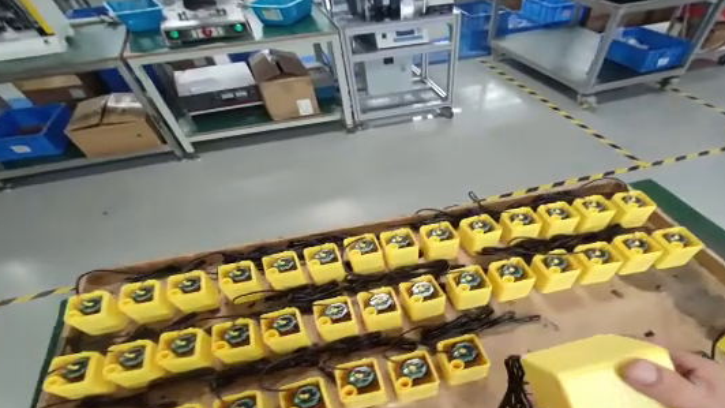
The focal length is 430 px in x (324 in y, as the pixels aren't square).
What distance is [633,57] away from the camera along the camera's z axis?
2.84 m

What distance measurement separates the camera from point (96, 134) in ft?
8.57

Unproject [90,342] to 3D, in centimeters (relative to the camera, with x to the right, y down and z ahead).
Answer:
(-45.5, 31.4, 73.2)

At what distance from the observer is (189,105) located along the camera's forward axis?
287.9 cm

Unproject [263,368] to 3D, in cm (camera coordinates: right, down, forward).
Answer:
(-14.8, 33.1, 62.5)

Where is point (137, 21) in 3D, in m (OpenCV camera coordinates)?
(-1.184, -1.264, 2.597)

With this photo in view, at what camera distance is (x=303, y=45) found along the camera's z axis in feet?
9.65

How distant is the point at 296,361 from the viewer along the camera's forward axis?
63.9cm

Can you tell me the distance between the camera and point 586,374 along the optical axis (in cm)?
22.7

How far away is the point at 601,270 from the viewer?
0.67 m

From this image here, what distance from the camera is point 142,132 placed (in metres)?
2.59

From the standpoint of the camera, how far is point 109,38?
8.624ft

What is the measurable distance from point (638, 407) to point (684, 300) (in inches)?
23.46
